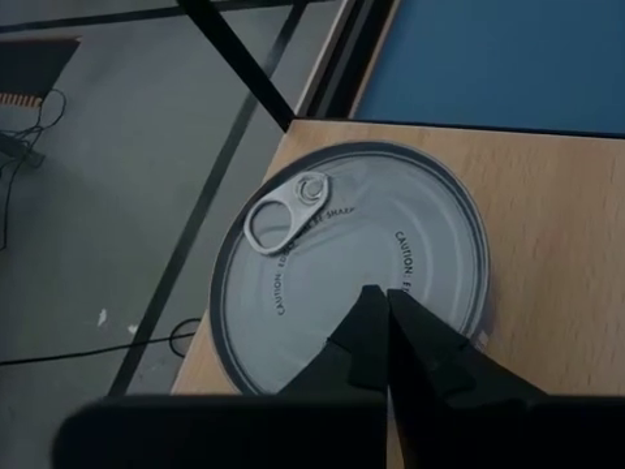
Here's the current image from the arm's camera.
The point at column 237, row 117 and the point at column 511, row 266: which one is nearer to the camera? Answer: The point at column 511, row 266
Give me the depth of the point at column 621, row 103. Answer: 0.17 m
The point at column 613, row 378 vs the point at column 225, row 160: is the first one farther from the camera? Write 1 for yes and 0 for no. Answer: 0
Give me the range from the camera to the point at column 76, row 249. Answer: 1.75 m
How far is the point at column 82, row 123 to the point at column 621, row 103? Answer: 2.35 m
How far is the point at column 82, row 123 from where the picture was taken? Answer: 2.12 m
